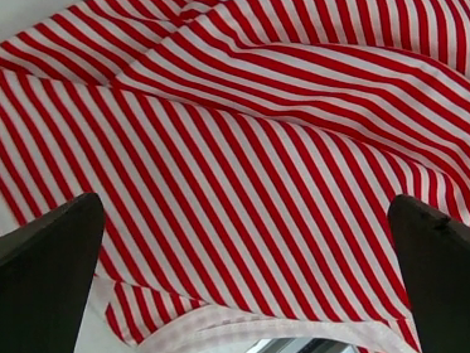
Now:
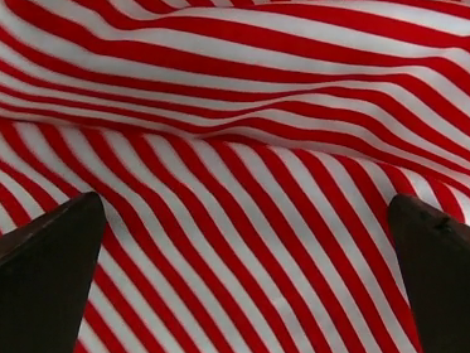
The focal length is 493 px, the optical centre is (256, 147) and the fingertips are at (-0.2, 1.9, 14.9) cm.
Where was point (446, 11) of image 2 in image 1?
[404, 54]
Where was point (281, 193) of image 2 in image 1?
[316, 155]
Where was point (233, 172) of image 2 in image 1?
[290, 141]
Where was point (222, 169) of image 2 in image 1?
[283, 139]
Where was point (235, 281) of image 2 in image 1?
[286, 208]
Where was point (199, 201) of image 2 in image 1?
[268, 156]
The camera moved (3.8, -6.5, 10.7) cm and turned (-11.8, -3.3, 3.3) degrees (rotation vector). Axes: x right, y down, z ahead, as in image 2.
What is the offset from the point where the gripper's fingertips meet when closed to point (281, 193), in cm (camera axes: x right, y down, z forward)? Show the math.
Same point in image 1: (316, 155)
Lens distortion: small
With the camera's turn undone = (316, 155) rotated by (11.8, 3.3, -3.3) degrees = (344, 48)
Disparity in y = 48 − 193 = -145 px
Pixels from centre = 48 − 147 = -99 px
Depth = (focal length × move down − pixels from centre × move ahead) / disparity = (493 × (-6.5) − (-99) × 10.7) / (-145) = (-3204.5 − (-1059.3)) / (-145) = -2145.2 / (-145) = 14.8 cm
Right of the camera = (x − centre x) × depth / focal length = (281 − 256) × 14.8 / 493 = 0.8 cm
Down from the camera = (y − centre y) × depth / focal length = (193 − 147) × 14.8 / 493 = 1.4 cm
From the fingertips = (right, down, depth) − fingertips = (0.8, 1.4, 14.8) − (-0.2, 1.9, 14.9) = (1.0, -0.5, -0.1) cm
Between the fingers? yes
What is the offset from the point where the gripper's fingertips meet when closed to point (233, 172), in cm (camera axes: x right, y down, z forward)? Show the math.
Same point in image 1: (290, 141)
Lens distortion: small
With the camera's turn undone = (290, 141) rotated by (11.8, 3.3, -3.3) degrees = (317, 35)
Disparity in y = 35 − 172 = -137 px
Pixels from centre = 35 − 147 = -112 px
Depth = (focal length × move down − pixels from centre × move ahead) / disparity = (493 × (-6.5) − (-112) × 10.7) / (-137) = (-3204.5 − (-1198.4)) / (-137) = -2006.1 / (-137) = 14.6 cm
Right of the camera = (x − centre x) × depth / focal length = (233 − 256) × 14.6 / 493 = -0.7 cm
Down from the camera = (y − centre y) × depth / focal length = (172 − 147) × 14.6 / 493 = 0.7 cm
From the fingertips = (right, down, depth) − fingertips = (-0.7, 0.7, 14.6) − (-0.2, 1.9, 14.9) = (-0.5, -1.2, -0.3) cm
Between the fingers? maybe
